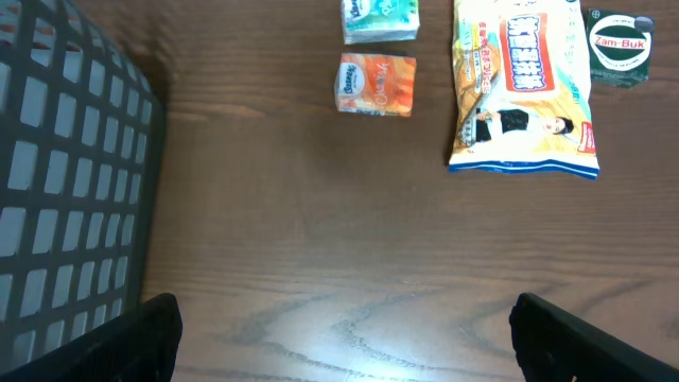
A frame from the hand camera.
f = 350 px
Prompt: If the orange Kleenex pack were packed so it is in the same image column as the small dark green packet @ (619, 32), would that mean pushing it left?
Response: no

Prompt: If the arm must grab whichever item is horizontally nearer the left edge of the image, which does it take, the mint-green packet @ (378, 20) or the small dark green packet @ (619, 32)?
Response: the mint-green packet

